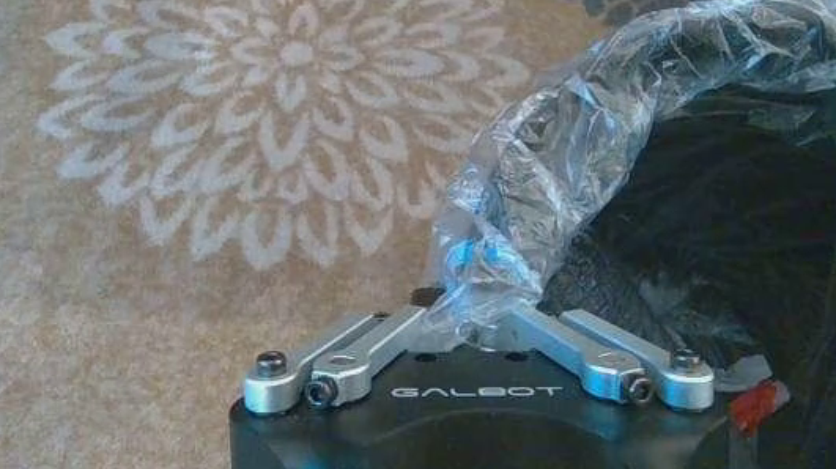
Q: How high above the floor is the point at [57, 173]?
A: The point at [57, 173] is 0.0 centimetres above the floor.
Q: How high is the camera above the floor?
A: The camera is 47.3 centimetres above the floor.
